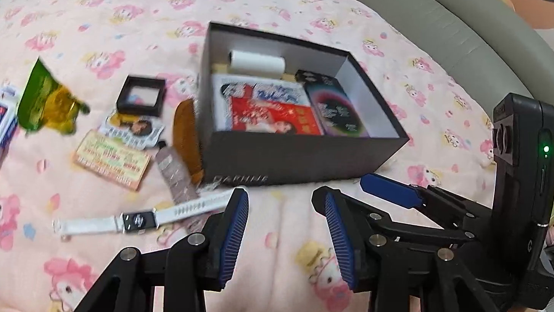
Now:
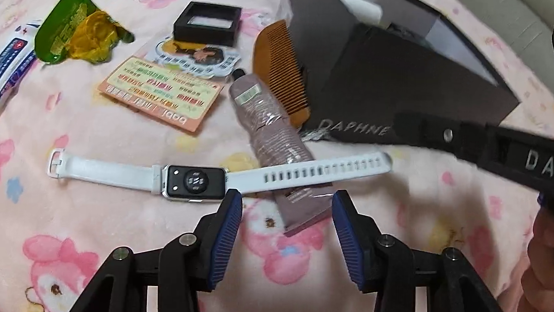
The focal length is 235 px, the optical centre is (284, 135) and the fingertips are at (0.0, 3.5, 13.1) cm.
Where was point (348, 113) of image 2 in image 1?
[232, 171]
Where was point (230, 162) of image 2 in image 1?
[158, 206]
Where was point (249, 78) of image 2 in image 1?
[166, 151]
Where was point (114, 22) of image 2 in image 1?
[73, 98]
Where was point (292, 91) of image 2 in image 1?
[193, 159]
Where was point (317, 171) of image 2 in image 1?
[201, 204]
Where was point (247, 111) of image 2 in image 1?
[165, 175]
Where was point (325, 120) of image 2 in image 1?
[216, 176]
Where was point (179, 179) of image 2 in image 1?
[129, 221]
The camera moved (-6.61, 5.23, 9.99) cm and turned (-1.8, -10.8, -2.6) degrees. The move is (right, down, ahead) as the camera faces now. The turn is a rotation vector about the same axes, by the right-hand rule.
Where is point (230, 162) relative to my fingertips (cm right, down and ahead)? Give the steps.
Match in image 1: (158, 206)
Lens distortion: too large to triangulate
Depth: about 16.1 cm
Right of the camera = (x - centre x) * depth / focal length = (230 - 284) * 16.1 / 235 = -3.7 cm
Down from the camera = (y - centre y) * depth / focal length = (162 - 135) * 16.1 / 235 = 1.8 cm
Offset = (right, down, depth) - fingertips = (-3.7, 1.8, 16.1) - (0.0, 3.5, 13.1) = (-3.7, -1.7, 3.0) cm
Between the fingers? no
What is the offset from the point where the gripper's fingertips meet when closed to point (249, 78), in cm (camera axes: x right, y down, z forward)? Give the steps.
Match in image 1: (166, 151)
Lens distortion: large, but it mostly cancels out here
Without the rotation = (166, 151) rotated by (1.8, 10.8, 2.6) degrees = (217, 139)
Disparity in y = 139 - 78 = 61 px
Pixels from centre = 139 - 135 = 4 px
Depth = (focal length * move down - pixels from centre * move ahead) / disparity = (235 * 5.23 - 4 * 9.99) / 61 = (1229.05 - 39.96) / 61 = 1189.09 / 61 = 19.5 cm
Right of the camera = (x - centre x) * depth / focal length = (249 - 284) * 19.5 / 235 = -2.9 cm
Down from the camera = (y - centre y) * depth / focal length = (78 - 135) * 19.5 / 235 = -4.7 cm
Offset = (right, down, depth) - fingertips = (-2.9, -4.7, 19.5) - (0.0, 3.5, 13.1) = (-2.9, -8.2, 6.4) cm
Between the fingers? no
